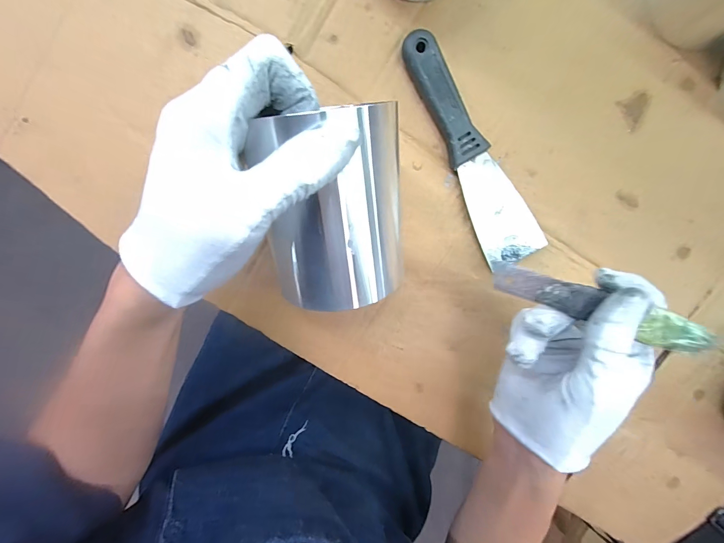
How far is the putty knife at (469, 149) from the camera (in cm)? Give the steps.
Opposite edges: (408, 33), (521, 260)
Actual size across the view ≈ 19.7 cm
Size in pixels = √((521 − 408)² + (260 − 33)²) = 254 px
Focal length ≈ 330 px
Depth = focal length × actual size ÷ size in pixels = 330 × 19.7 ÷ 254 = 25.6 cm
